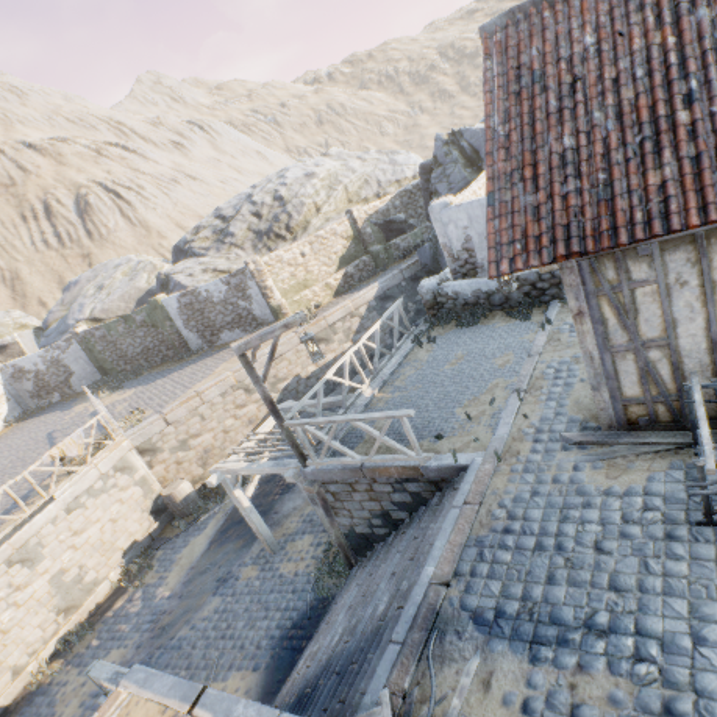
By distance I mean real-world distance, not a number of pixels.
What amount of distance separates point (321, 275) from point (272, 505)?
12503 millimetres

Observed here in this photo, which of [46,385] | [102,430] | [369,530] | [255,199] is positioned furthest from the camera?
[255,199]

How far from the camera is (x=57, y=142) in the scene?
6620cm

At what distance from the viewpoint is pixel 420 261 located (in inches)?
921

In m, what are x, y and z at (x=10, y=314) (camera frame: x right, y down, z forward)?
(-23.00, -2.78, 35.84)

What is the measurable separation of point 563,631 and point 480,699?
1.11m

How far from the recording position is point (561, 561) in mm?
5756

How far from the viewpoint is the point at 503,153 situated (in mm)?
7310

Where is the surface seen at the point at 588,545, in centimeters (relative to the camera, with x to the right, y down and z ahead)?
(284, 231, 578)

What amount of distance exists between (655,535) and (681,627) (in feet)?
3.96

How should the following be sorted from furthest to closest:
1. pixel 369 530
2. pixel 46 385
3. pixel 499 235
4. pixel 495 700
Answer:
1. pixel 46 385
2. pixel 369 530
3. pixel 499 235
4. pixel 495 700

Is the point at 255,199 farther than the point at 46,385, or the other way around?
the point at 255,199

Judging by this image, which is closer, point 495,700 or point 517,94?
point 495,700

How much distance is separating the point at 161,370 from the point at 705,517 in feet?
82.0

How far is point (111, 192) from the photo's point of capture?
58592mm

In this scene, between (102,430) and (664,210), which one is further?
(102,430)

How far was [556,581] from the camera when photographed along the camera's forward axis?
18.2ft

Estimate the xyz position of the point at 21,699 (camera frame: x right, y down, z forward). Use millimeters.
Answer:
(-8656, 8843, 13235)

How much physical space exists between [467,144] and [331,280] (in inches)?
347

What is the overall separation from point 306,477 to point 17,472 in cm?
1537

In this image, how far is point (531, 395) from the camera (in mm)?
9332

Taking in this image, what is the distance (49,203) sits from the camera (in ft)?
187

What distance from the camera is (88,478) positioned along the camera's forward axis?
54.1 feet
